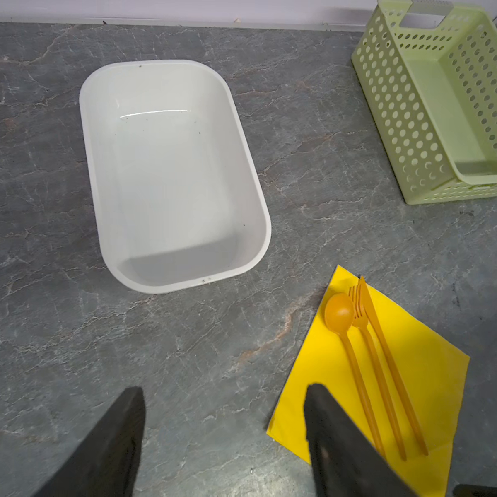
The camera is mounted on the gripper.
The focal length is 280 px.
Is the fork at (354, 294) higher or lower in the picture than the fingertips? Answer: In the picture, the fork at (354, 294) appears higher than the fingertips.
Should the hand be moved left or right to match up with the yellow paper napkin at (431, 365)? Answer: My answer: right.
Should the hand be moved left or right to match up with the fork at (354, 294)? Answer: My answer: right.
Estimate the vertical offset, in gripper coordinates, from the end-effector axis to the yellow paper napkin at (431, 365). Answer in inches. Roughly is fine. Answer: Go 7 in down.
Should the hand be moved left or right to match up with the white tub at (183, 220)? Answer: My answer: left.
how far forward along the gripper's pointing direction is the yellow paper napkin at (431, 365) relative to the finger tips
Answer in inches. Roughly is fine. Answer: Estimated 7 in.
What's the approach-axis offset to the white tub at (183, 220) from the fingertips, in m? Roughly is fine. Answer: Approx. 0.25 m.
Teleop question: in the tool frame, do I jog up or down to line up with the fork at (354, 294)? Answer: You'd move down.
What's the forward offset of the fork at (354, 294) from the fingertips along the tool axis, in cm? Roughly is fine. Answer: Something like 21 cm.
